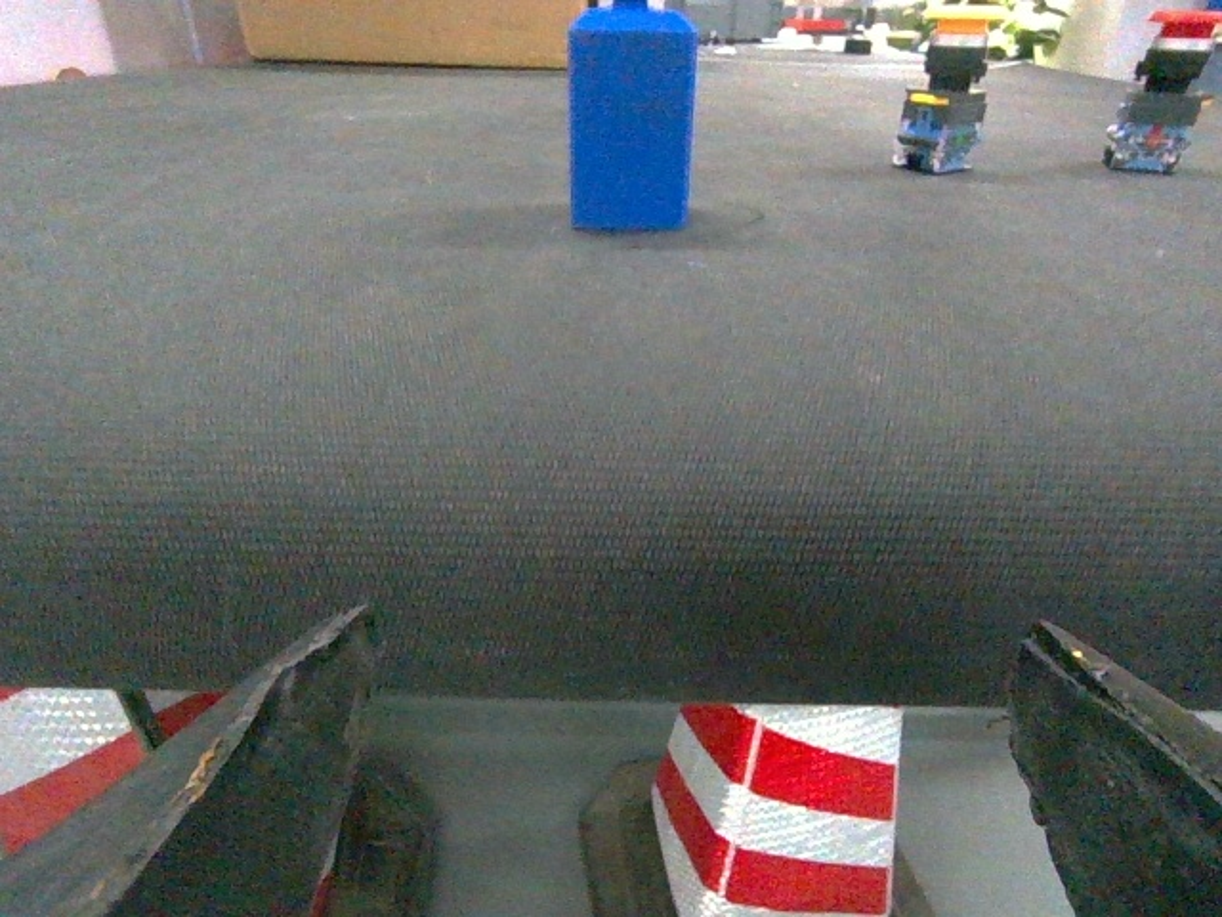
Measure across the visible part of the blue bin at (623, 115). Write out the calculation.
Physical size ≈ 4.2 cm
Edges: (569, 115), (692, 115)
Size in pixels = 692 − 569 = 123 px
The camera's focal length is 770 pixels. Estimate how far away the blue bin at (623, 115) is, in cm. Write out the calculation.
Depth = focal length × physical size ÷ size in pixels = 770 × 4.2 ÷ 123 = 26.3 cm
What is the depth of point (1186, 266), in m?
0.282
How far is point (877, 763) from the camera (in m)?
0.643
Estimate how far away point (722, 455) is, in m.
0.171
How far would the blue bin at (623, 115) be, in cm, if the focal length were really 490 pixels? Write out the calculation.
Depth = focal length × physical size ÷ size in pixels = 490 × 4.2 ÷ 123 = 16.7 cm
